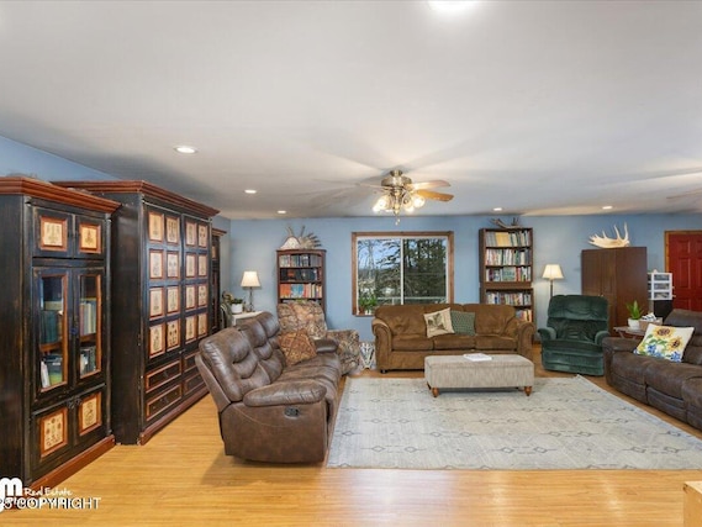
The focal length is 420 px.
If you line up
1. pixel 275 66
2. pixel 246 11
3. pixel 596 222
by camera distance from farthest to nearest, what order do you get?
pixel 596 222 > pixel 275 66 > pixel 246 11

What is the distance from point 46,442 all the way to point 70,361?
0.54 metres

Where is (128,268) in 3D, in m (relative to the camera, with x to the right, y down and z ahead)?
(-1.89, 0.04, 3.61)

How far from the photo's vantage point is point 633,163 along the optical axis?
396 centimetres

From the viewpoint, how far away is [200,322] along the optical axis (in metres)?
4.81

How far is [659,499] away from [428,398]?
234cm

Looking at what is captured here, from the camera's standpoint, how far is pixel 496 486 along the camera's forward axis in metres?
2.79

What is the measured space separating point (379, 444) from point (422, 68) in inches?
112

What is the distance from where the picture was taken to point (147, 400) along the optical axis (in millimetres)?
3695

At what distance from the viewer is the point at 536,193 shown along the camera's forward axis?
5563 millimetres

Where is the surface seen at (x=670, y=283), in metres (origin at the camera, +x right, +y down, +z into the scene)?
(5.40, 0.33, 6.94)

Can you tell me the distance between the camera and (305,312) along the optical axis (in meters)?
5.89

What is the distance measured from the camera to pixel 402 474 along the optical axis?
9.74 ft

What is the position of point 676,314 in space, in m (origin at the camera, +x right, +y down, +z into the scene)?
(3.81, 0.59, 4.80)

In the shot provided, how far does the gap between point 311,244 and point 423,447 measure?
5.00 metres

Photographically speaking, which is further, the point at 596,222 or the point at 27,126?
the point at 596,222

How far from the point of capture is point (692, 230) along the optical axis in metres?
7.58

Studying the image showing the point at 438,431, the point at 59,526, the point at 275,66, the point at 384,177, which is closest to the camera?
the point at 275,66

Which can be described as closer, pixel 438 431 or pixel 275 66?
pixel 275 66

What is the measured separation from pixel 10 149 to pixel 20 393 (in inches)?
71.7

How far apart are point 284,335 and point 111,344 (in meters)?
1.77

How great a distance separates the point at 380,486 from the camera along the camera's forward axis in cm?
282
